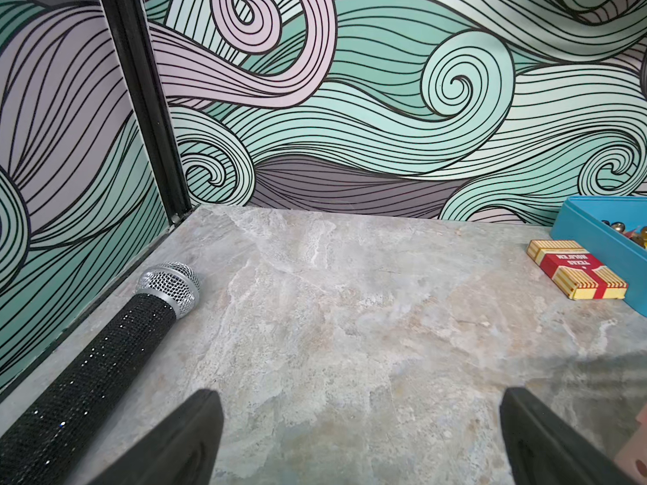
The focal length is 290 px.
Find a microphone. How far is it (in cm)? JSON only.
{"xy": [28, 462], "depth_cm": 15.5}
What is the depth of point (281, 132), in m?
0.460
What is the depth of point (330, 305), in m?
0.310
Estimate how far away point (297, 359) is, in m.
0.254
